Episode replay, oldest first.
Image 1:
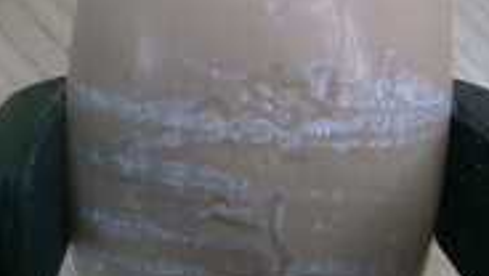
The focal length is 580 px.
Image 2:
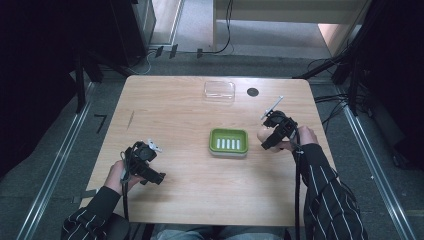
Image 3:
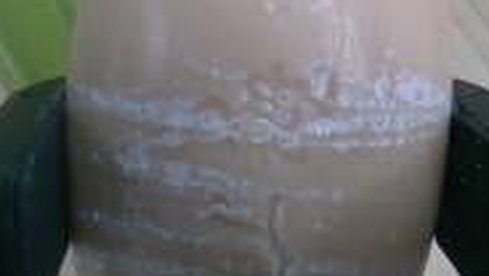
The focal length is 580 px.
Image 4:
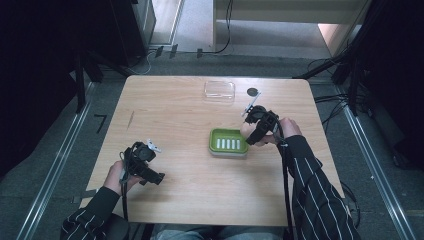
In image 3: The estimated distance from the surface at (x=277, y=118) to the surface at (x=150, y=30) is 2 centimetres.
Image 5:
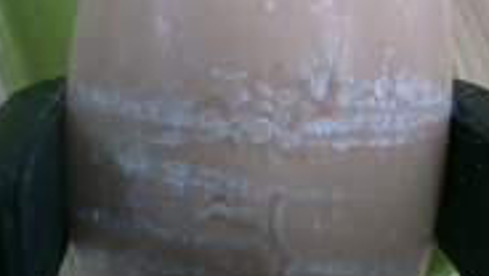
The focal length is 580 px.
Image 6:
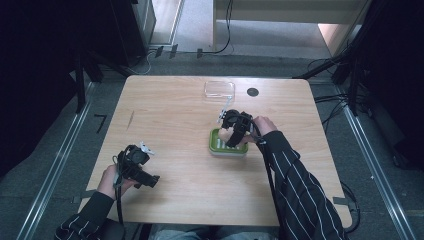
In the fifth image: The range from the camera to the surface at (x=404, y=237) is 8 centimetres.
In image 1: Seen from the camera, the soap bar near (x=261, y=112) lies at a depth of 7 centimetres.
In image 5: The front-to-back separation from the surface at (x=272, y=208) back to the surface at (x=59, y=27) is 6 centimetres.
